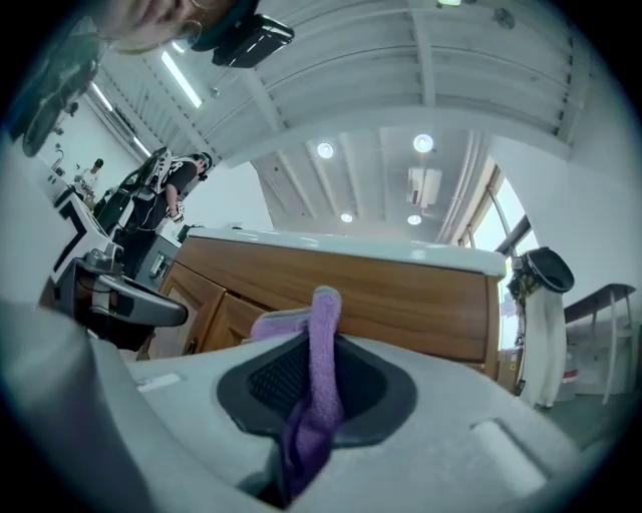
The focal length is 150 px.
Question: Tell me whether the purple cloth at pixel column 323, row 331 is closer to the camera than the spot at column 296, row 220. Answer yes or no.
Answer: yes

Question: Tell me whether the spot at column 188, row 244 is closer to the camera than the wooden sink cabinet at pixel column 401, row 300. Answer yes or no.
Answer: no

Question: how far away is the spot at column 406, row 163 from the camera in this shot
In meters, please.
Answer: 4.042 m

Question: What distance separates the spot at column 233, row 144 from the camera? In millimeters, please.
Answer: 2318 mm

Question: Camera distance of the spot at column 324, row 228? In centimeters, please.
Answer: 764.8 cm

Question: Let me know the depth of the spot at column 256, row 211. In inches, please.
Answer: 166.0 in

